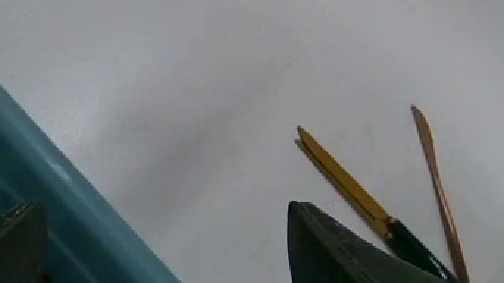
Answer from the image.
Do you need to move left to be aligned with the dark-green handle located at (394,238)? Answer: no
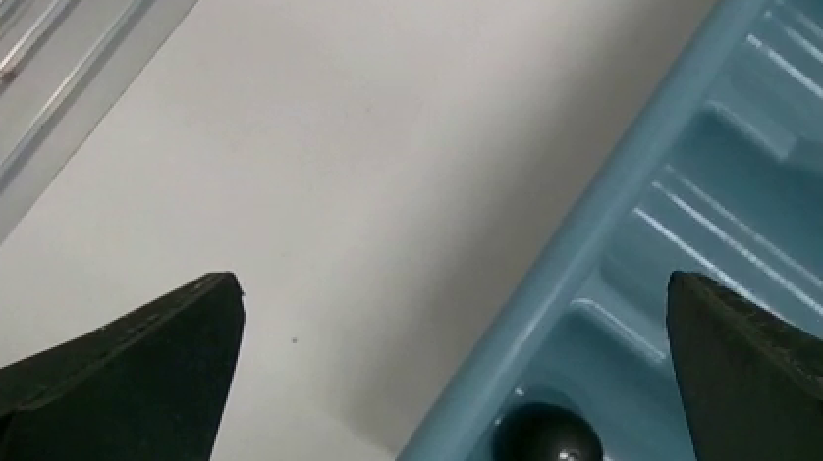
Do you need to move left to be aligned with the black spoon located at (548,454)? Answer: no
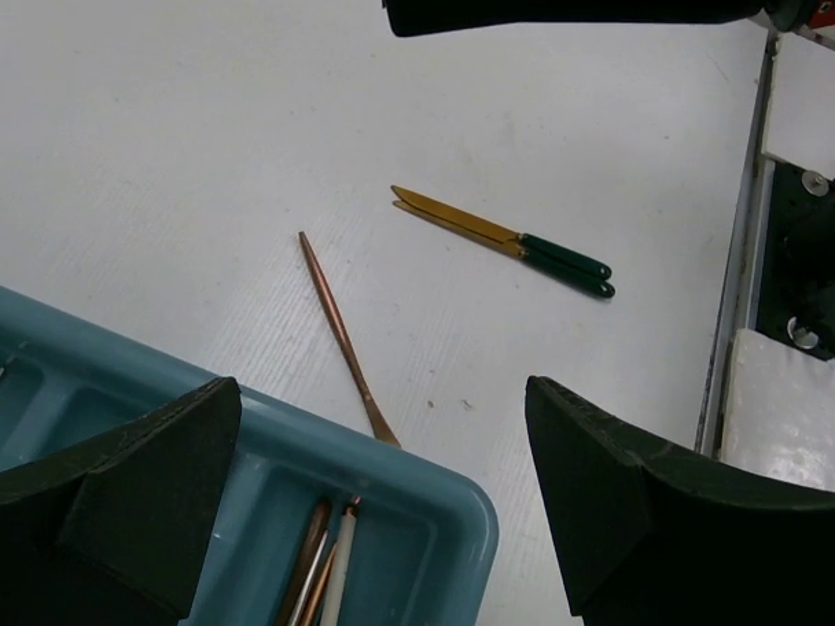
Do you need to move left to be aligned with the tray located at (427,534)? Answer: no
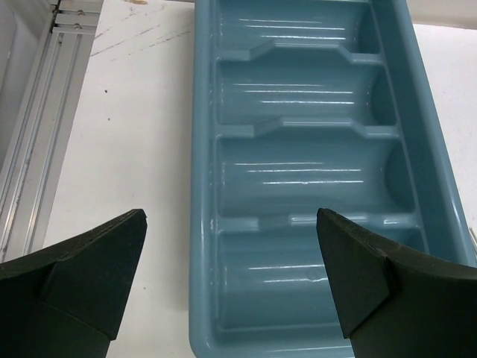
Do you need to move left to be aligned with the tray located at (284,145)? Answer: no
